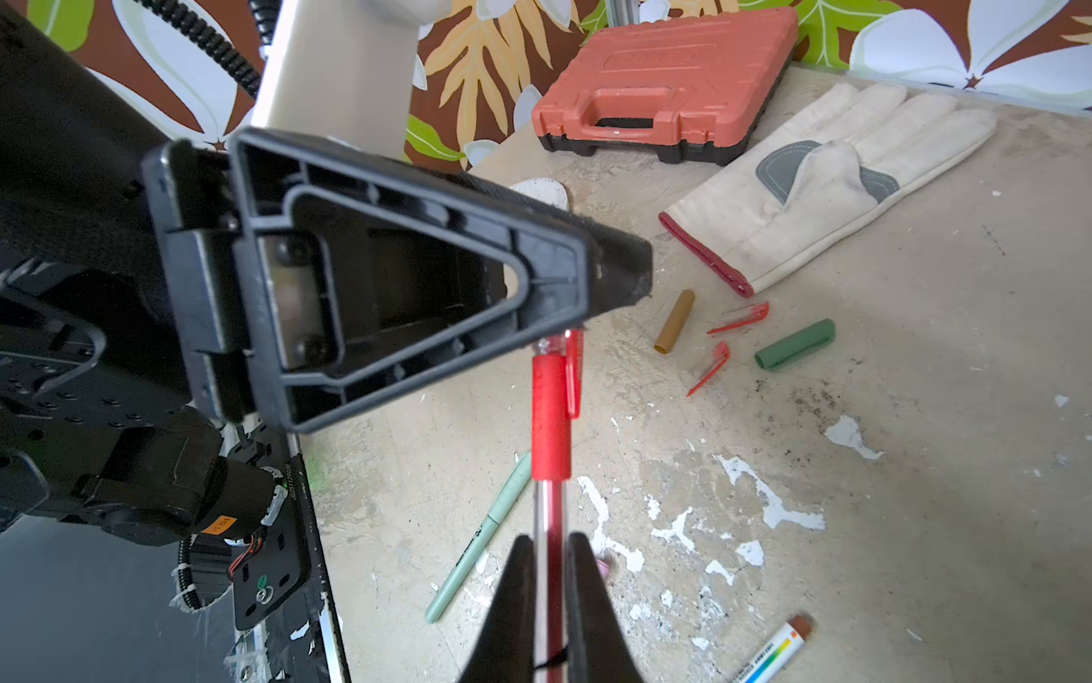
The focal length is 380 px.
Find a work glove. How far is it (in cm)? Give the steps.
Position in the image: (866, 145)
Edge pixels: (699, 257), (941, 93)
Apparent span = sqrt((941 - 699)^2 + (257 - 93)^2) = 292 px
Real span: about 25.1 cm
Distance = focal length * real span / apparent span = 380 * 25.1 / 292 = 32.7 cm
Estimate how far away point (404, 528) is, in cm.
33.4
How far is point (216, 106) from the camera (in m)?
0.430
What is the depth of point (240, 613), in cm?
33.7
